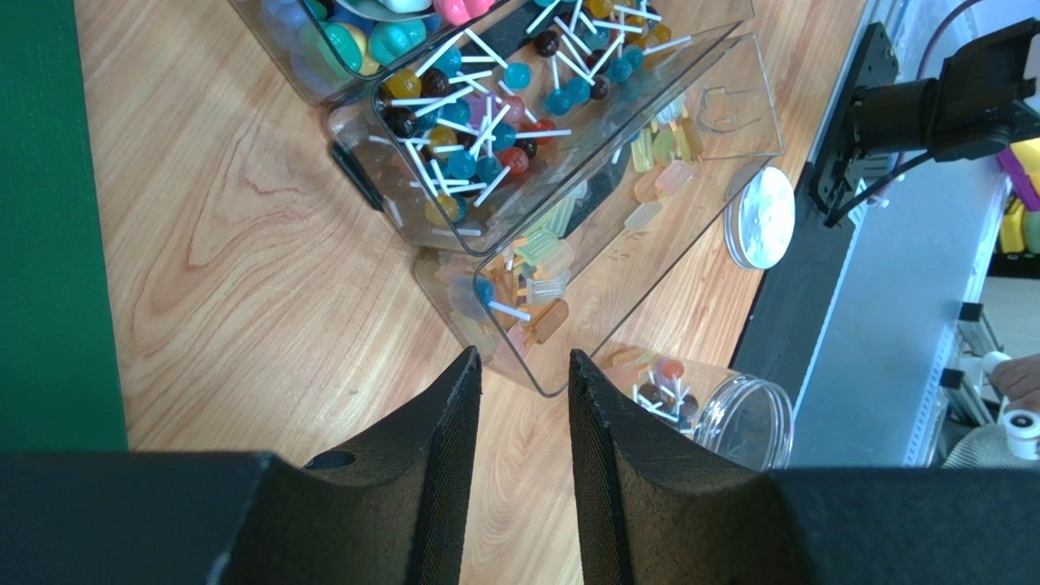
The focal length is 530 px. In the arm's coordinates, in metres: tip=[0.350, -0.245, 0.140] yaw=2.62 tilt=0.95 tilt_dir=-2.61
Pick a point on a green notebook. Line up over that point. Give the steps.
Green notebook: at (59, 372)
Going straight down, the gripper lands at: (373, 316)
Offset right in the picture ≈ -0.117 m
Offset up in the picture ≈ -0.012 m
Picture right, in the arm's axes = (cos(yaw), sin(yaw)) = (cos(2.62), sin(2.62)) = (-0.867, 0.498)
Picture up, in the arm's axes = (-sin(yaw), cos(yaw)) = (-0.498, -0.867)
Move = offset right × picture right + offset up × picture up = -0.117 × (-0.867, 0.498) + (-0.012) × (-0.498, -0.867) = (0.107, -0.048) m
Target = tip + move = (0.350, -0.245) + (0.107, -0.048) = (0.457, -0.293) m
Distance to move = √(0.107² + (-0.048)²) = 0.117 m
Lined up before the move (within 0.02 m)? 0.117 ≥ 0.02, so no
